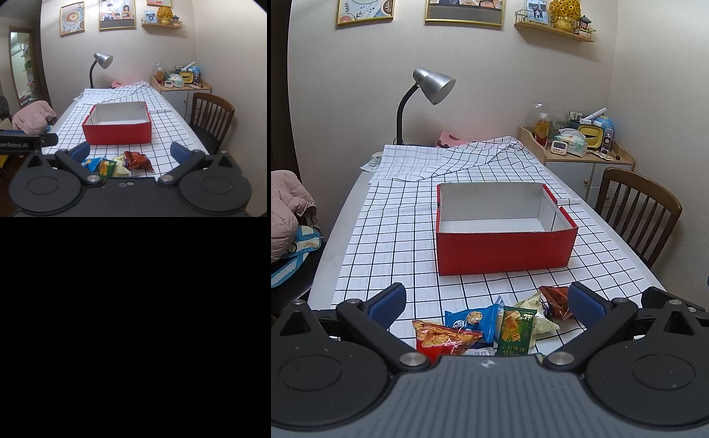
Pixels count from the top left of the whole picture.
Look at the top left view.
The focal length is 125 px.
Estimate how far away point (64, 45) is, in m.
1.084
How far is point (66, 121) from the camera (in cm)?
72.4
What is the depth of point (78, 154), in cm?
10.2
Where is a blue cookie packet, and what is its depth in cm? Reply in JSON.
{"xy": [91, 163], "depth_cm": 36.6}
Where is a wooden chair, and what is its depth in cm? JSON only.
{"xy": [212, 120], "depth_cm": 97.2}
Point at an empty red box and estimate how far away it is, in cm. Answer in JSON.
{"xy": [117, 134], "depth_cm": 49.0}
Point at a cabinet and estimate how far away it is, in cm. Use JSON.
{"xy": [182, 93], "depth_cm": 111.0}
